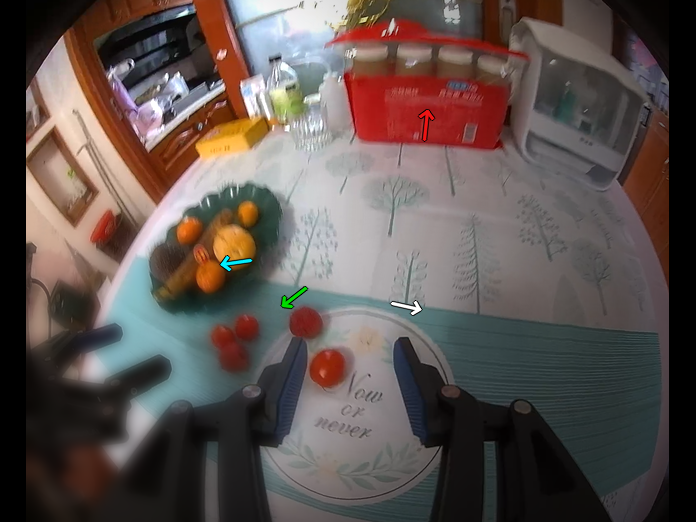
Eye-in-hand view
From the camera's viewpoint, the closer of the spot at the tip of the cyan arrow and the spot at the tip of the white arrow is the spot at the tip of the white arrow.
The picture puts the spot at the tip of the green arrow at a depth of 275 mm.
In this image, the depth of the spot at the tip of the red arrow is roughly 356 mm.
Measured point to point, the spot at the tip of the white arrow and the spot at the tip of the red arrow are 330 mm apart.
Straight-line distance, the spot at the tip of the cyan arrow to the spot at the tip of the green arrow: 99 mm.
